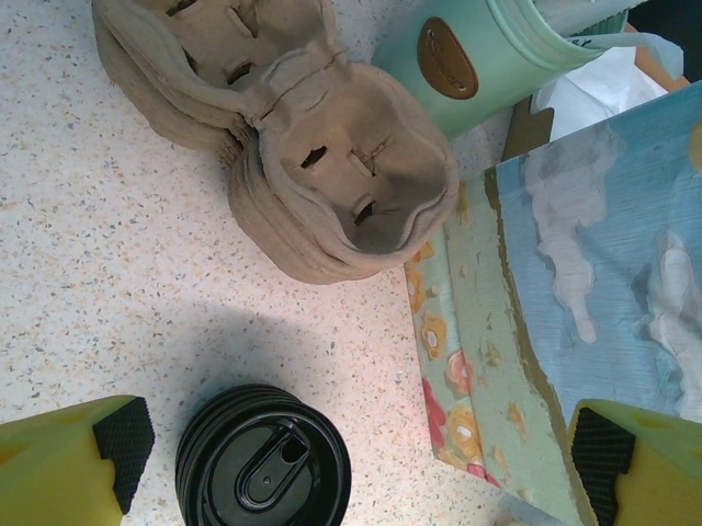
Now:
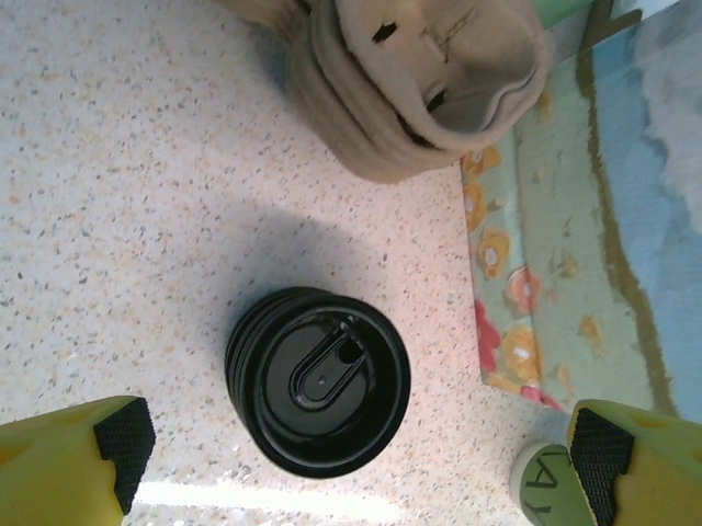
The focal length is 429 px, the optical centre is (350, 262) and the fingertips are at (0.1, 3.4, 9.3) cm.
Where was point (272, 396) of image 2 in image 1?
[218, 500]
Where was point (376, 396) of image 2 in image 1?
[321, 491]
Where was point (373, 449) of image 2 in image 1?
out of view
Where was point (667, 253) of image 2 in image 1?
[565, 355]
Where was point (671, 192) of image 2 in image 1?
[561, 302]
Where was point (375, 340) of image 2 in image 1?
[317, 439]
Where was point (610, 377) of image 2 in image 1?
[536, 461]
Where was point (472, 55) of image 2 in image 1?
[395, 170]
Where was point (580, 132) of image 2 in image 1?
[492, 238]
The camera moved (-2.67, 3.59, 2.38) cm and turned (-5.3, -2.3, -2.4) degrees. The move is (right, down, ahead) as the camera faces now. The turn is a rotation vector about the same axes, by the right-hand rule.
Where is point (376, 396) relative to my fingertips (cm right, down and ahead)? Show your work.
Same point in image 1: (321, 491)
Lens distortion: small
With the camera's turn undone = (321, 491) rotated by (5.3, 2.3, 2.4) degrees = (331, 441)
Shift in x = 331 - 376 = -45 px
Pixels from centre = 331 - 350 = -19 px
Depth = (focal length * move right - pixels from centre * move ahead) / shift = (429 * (-2.67) - (-19) * 2.38) / (-45) = (-1145.43 - (-45.22)) / (-45) = -1100.21 / (-45) = 24.4 cm
Right of the camera = (x - centre x) * depth / focal length = (376 - 350) * 24.4 / 429 = 1.5 cm
Down from the camera = (y - centre y) * depth / focal length = (396 - 262) * 24.4 / 429 = 7.6 cm
From the fingertips = (right, down, depth) - fingertips = (1.5, 7.6, 24.4) - (0.1, 3.4, 9.3) = (1.4, 4.2, 15.1) cm
Between the fingers? no
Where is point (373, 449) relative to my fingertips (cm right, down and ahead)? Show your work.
Same point in image 1: out of view, so can't triangulate
Depth by eye ~ 21.9 cm
Right of the camera ~ 1.2 cm
Down from the camera ~ 9.7 cm
From the fingertips = (right, down, depth) - fingertips = (1.2, 9.7, 21.9) - (0.1, 3.4, 9.3) = (1.1, 6.3, 12.6) cm
Between the fingers? no
